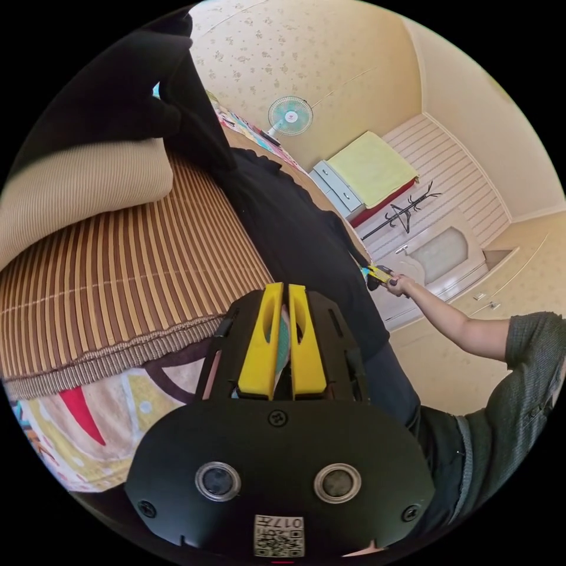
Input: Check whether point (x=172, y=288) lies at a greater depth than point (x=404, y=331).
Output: nope
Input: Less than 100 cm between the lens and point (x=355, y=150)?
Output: nope
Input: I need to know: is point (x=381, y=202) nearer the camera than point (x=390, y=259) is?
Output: yep
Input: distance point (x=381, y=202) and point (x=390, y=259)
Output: about 86 cm
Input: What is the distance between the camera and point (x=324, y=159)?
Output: about 203 cm
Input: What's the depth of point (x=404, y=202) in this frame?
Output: about 185 cm
